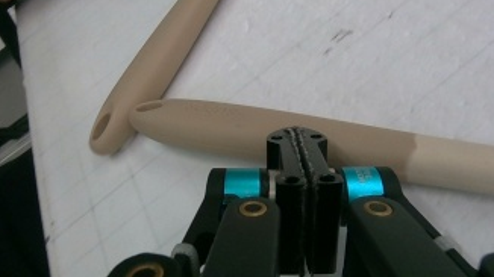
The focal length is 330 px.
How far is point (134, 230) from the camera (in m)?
0.14
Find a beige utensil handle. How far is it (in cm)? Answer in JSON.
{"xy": [226, 129], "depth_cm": 11.1}
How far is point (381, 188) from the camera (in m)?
0.08
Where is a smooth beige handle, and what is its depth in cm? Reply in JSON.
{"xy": [147, 76], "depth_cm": 15.6}
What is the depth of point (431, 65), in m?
0.12
